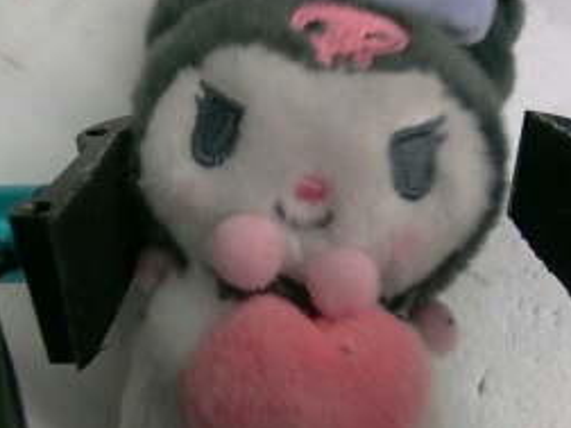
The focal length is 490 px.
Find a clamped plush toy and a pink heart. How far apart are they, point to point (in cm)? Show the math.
Clamped plush toy: pixel (322, 91), depth ≈ 7.3 cm
Pink heart: pixel (295, 379), depth ≈ 5.9 cm
Gap across the image ≈ 3.7 cm
Depth gap = 7.3 - 5.9 = 1.4 cm
Total distance = √(gap across the image² + depth gap²) = √(3.7² + 1.4²) = 4.0 cm
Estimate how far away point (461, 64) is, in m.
0.079
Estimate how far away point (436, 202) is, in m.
0.075
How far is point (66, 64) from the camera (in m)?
0.119
